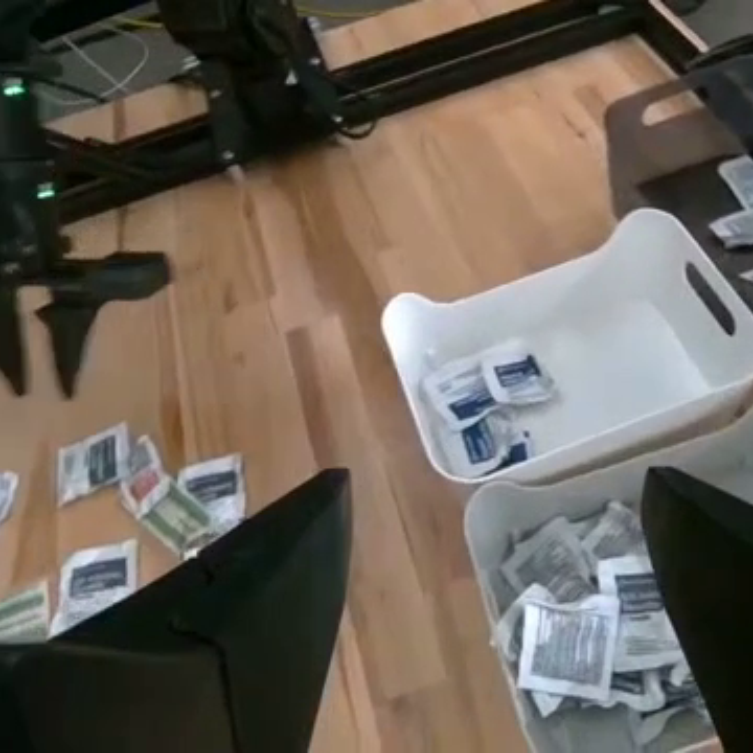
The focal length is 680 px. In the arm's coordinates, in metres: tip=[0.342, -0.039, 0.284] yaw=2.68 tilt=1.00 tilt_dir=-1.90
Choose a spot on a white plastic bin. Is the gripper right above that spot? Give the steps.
White plastic bin: pixel (632, 321)
Going straight down, the gripper lands at: (579, 747)
Offset right in the picture ~ 0.067 m
Offset up in the picture ~ 0.261 m
Picture right, in the arm's axes = (cos(yaw), sin(yaw)) = (cos(2.68), sin(2.68)) = (-0.895, 0.445)
Picture up, in the arm's axes = (-sin(yaw), cos(yaw)) = (-0.445, -0.895)
Move = offset right * picture right + offset up * picture up = 0.067 * (-0.895, 0.445) + 0.261 * (-0.445, -0.895) = (-0.176, -0.204) m
Goal = tip + move = (0.342, -0.039) + (-0.176, -0.204) = (0.166, -0.243) m
Distance to move = sqrt((-0.176)**2 + (-0.204)**2) = 0.269 m
Lined up (within 0.02 m)? 0.269 >= 0.02, so no
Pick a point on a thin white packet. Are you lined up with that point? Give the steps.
Thin white packet: pixel (567, 655)
Going straight down, the gripper lands at: (579, 747)
Offset right in the picture ~ 0.000 m
Offset up in the picture ~ 0.034 m
Picture right, in the arm's axes = (cos(yaw), sin(yaw)) = (cos(2.68), sin(2.68)) = (-0.895, 0.445)
Picture up, in the arm's axes = (-sin(yaw), cos(yaw)) = (-0.445, -0.895)
Move = offset right * picture right + offset up * picture up = 0.000 * (-0.895, 0.445) + 0.034 * (-0.445, -0.895) = (-0.015, -0.030) m
Goal = tip + move = (0.342, -0.039) + (-0.015, -0.030) = (0.327, -0.069) m
Distance to move = sqrt((-0.015)**2 + (-0.030)**2) = 0.034 m
Lined up (within 0.02 m)? 0.034 >= 0.02, so no
